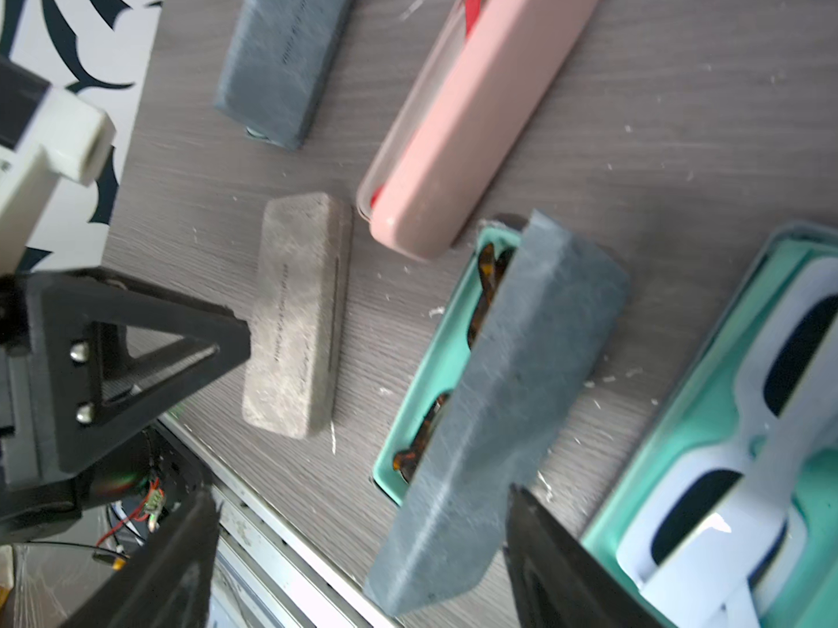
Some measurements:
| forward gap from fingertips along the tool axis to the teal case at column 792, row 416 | 4.0 cm |
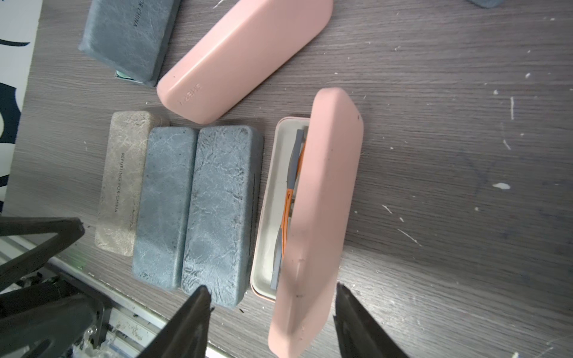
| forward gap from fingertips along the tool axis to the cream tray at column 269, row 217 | 9.5 cm |
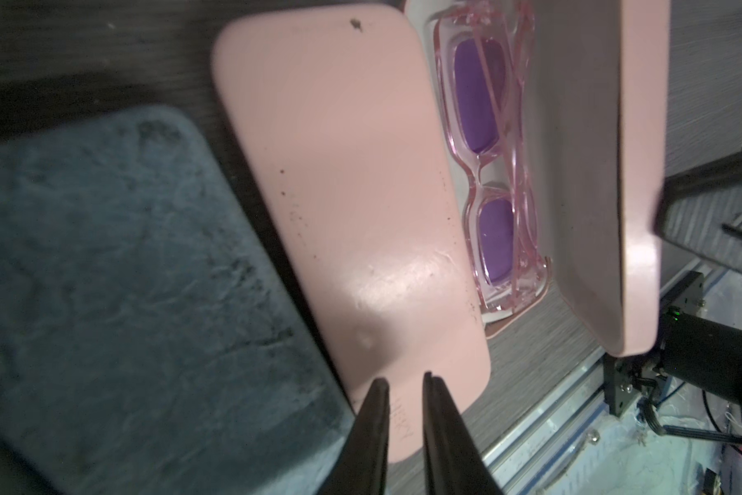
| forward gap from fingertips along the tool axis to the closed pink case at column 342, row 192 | 2.1 cm |
